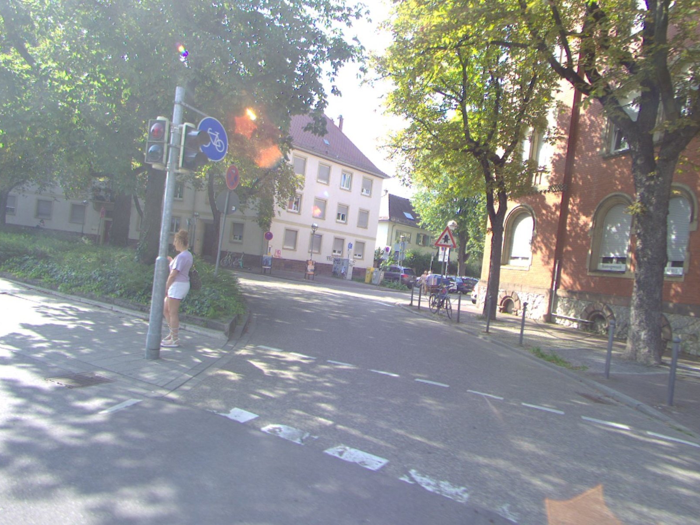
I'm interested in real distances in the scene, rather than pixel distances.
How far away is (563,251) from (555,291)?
1540 mm

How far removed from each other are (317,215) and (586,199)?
25.8 metres

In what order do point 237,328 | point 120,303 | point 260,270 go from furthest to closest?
point 260,270, point 120,303, point 237,328

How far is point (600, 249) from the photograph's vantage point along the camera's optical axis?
1525cm

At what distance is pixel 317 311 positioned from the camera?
42.2 feet

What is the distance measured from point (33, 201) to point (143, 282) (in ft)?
132

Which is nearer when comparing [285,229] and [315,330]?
[315,330]

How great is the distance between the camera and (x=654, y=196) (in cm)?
915

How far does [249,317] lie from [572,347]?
7.75 meters

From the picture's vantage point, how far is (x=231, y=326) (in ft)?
25.6

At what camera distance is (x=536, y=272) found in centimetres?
1763

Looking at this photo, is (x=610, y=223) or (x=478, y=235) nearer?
(x=610, y=223)

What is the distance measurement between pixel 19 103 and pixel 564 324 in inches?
691

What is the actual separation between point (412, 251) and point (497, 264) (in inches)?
1515

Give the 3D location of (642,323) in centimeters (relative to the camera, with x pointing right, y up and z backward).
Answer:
(635, -127, -914)

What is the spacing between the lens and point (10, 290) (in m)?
9.52

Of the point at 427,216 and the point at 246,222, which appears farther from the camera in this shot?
the point at 427,216

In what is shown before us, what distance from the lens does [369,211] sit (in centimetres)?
4282

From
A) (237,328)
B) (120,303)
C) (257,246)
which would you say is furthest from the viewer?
(257,246)

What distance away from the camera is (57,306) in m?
8.56

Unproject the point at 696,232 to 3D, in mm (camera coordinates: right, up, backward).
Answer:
(9658, 793, -11729)

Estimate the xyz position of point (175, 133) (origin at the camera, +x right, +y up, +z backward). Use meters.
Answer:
(-2.31, 1.64, -5.85)

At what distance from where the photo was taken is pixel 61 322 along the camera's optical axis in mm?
7364
